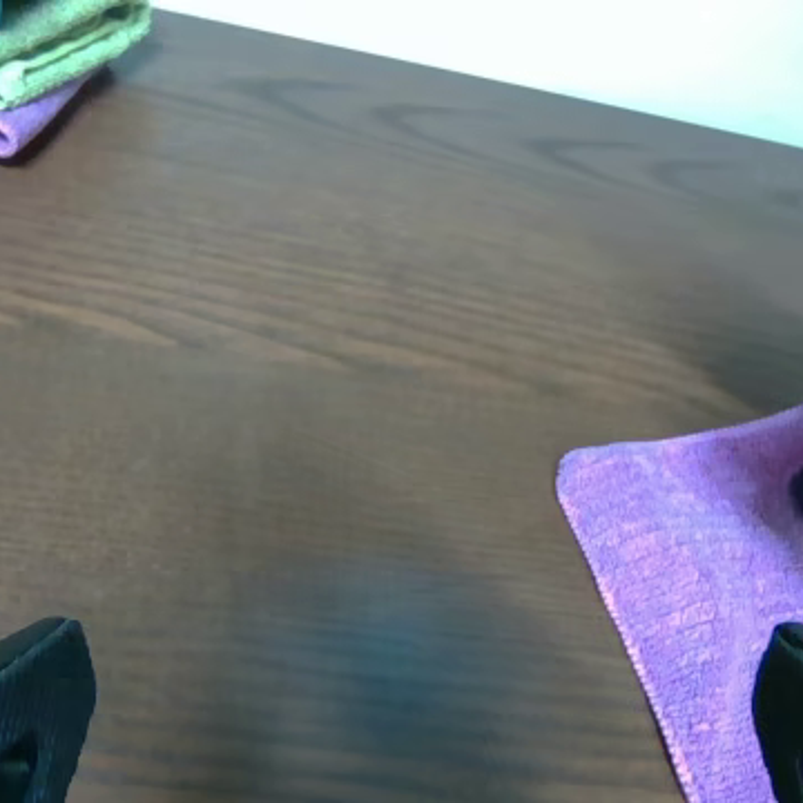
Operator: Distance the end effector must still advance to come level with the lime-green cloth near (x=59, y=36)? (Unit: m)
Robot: Roughly 0.362 meters.
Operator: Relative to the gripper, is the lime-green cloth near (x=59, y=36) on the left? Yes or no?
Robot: Yes.
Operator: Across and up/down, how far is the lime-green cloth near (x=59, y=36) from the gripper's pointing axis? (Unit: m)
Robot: Left by 0.194 meters, then up by 0.079 meters.
